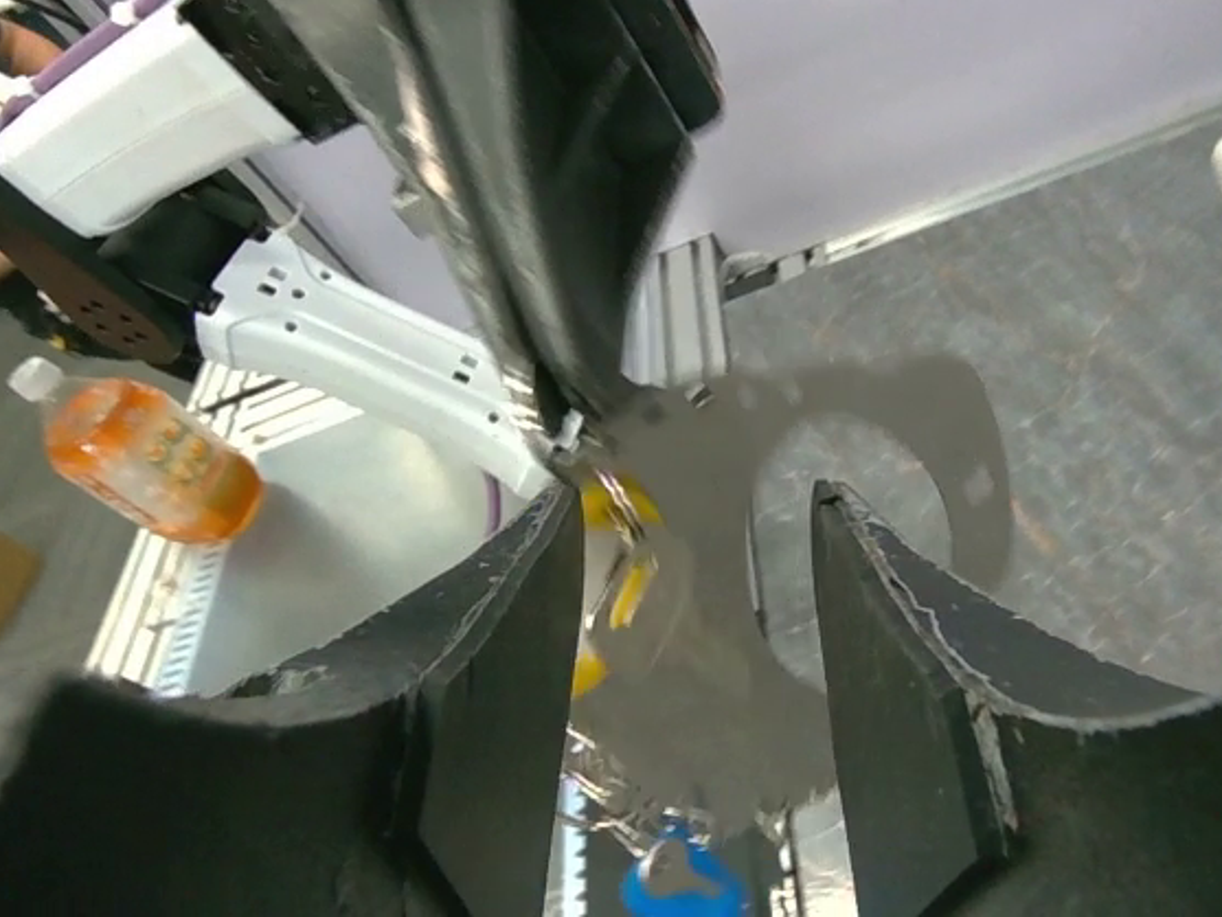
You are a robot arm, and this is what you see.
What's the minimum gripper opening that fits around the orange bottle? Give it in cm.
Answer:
9.2 centimetres
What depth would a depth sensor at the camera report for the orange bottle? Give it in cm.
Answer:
72.2 centimetres
